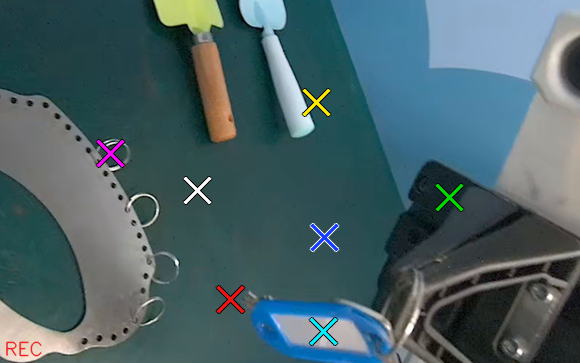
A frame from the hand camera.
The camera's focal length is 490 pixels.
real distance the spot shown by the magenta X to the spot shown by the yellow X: 27.5 centimeters.
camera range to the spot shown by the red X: 41.3 centimeters.
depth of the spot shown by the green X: 20.9 centimeters.
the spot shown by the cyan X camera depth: 14.1 centimeters.
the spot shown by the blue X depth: 52.8 centimeters.
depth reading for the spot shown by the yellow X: 56.3 centimeters.
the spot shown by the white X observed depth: 40.5 centimeters.
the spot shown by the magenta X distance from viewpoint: 34.9 centimeters.
